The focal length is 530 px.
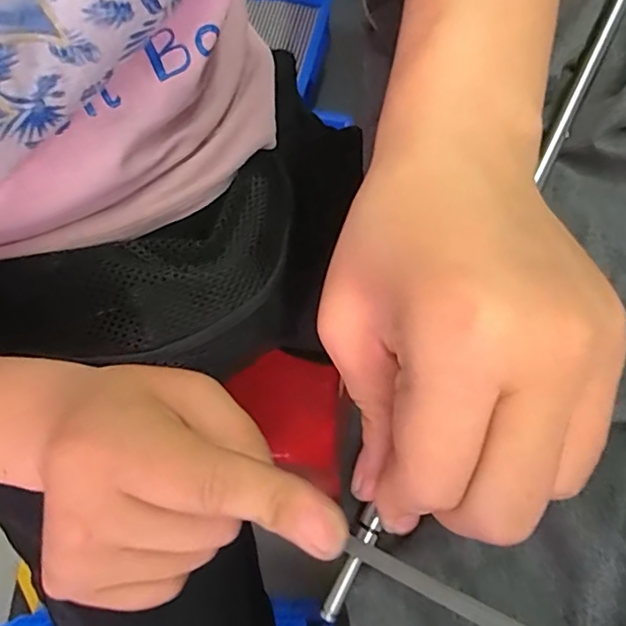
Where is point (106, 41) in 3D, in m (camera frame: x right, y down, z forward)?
(-0.079, -0.103, 0.209)

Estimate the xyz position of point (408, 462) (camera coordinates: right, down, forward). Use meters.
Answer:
(0.022, 0.034, 0.119)

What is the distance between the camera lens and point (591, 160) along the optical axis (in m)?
0.192

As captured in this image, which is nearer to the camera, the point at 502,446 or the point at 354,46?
the point at 502,446

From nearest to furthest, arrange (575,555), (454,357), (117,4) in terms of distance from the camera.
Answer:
(454,357) < (575,555) < (117,4)

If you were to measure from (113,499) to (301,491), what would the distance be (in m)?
0.054

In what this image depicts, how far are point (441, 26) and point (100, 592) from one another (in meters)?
0.203

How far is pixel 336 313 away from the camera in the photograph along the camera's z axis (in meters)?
0.151

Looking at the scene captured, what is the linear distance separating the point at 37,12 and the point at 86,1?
0.055ft

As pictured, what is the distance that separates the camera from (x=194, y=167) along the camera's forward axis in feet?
0.993

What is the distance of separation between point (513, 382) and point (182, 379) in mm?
122

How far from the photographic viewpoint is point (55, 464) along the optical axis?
0.508 feet

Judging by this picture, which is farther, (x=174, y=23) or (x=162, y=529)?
(x=174, y=23)

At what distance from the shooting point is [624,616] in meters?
0.141

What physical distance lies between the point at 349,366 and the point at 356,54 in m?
1.025

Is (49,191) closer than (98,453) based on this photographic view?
No

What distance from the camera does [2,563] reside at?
1.781 meters

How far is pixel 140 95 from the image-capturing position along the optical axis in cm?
26.2

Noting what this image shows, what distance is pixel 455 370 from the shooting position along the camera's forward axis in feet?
0.360

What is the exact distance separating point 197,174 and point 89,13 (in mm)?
115

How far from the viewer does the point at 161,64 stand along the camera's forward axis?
258 millimetres

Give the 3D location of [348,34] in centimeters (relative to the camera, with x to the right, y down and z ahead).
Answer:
(7.0, -53.2, 103.4)

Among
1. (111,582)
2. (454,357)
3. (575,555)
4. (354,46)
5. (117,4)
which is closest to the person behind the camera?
(454,357)
